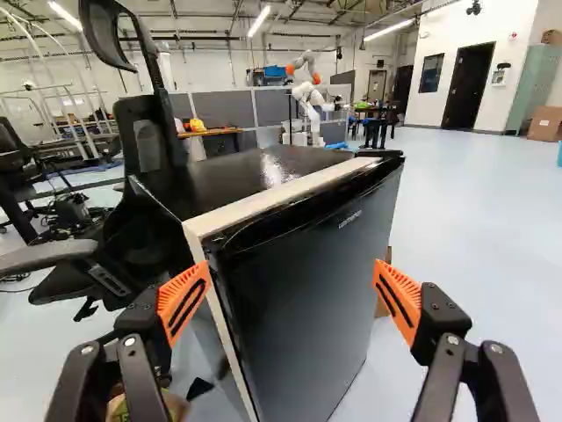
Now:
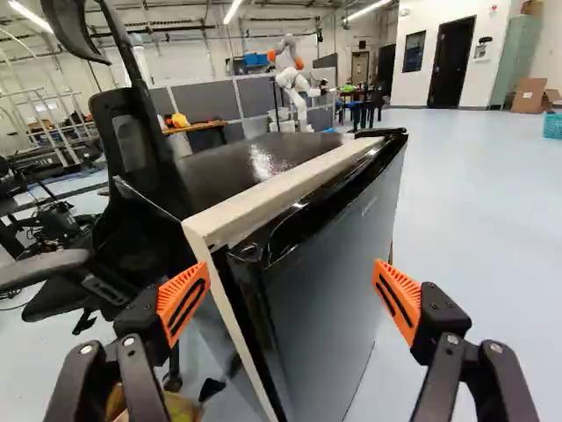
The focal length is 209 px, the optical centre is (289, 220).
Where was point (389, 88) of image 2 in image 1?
[404, 107]
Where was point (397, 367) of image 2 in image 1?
[386, 386]
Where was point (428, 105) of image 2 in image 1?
[442, 126]
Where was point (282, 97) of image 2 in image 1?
[297, 109]
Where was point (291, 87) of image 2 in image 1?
[307, 101]
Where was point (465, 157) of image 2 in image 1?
[476, 181]
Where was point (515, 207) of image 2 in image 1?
[522, 234]
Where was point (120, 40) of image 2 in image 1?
[147, 52]
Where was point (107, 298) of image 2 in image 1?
[110, 288]
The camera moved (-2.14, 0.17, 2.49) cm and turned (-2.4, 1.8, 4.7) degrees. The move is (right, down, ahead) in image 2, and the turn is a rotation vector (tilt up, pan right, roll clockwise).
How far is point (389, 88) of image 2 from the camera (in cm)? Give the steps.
Same point in image 1: (404, 107)
Lens distortion: small
Without the rotation = (404, 107) rotated by (2.4, -1.8, -4.7) degrees = (388, 88)
Shift in x = 388 - 389 = -1 px, too small to triangulate
Estimated depth ~ 704.6 cm
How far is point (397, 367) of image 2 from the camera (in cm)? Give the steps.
Same point in image 1: (386, 386)
Lens distortion: small
Without the rotation = (386, 386) rotated by (2.4, -1.8, -4.7) degrees = (388, 362)
Shift in x = 388 - 397 = -9 px, too small to triangulate
Estimated depth ~ 75.6 cm
